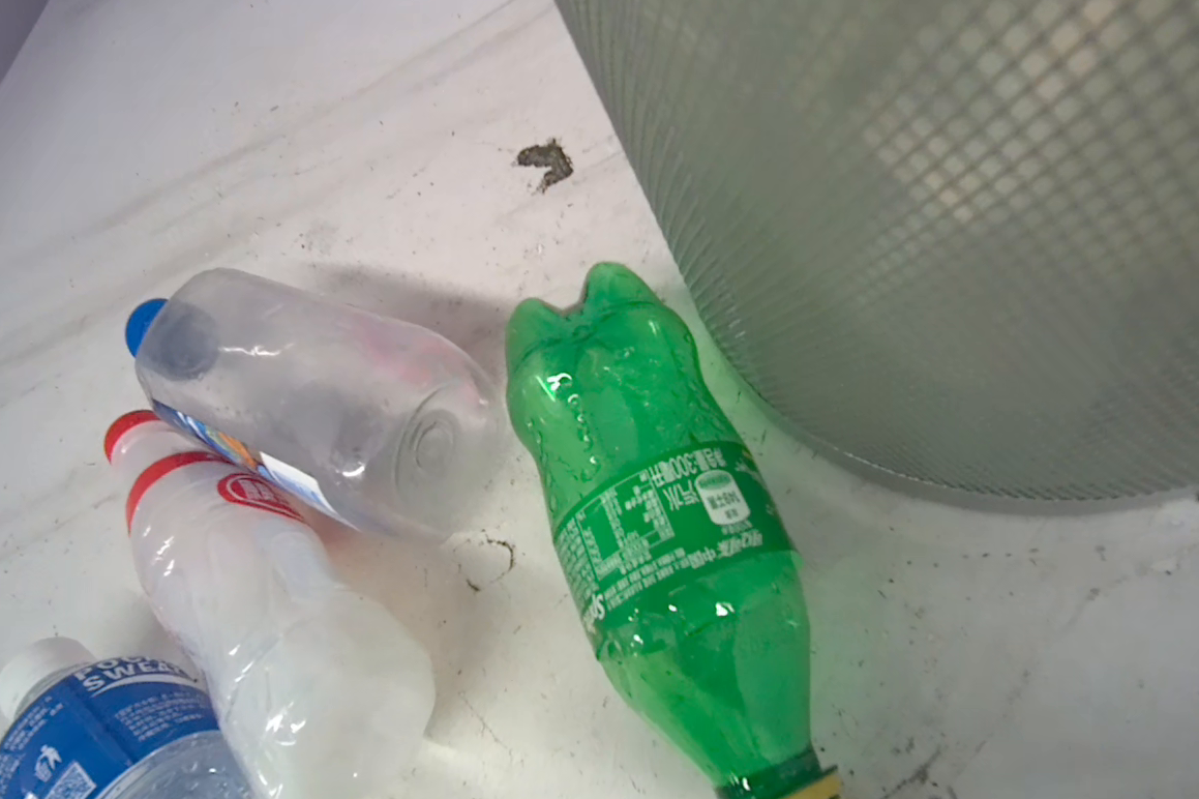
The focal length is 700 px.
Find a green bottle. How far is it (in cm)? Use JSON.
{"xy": [667, 536], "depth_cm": 16.6}
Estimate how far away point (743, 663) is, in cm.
16.2
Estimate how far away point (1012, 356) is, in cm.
13.4
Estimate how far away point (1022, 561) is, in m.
0.193
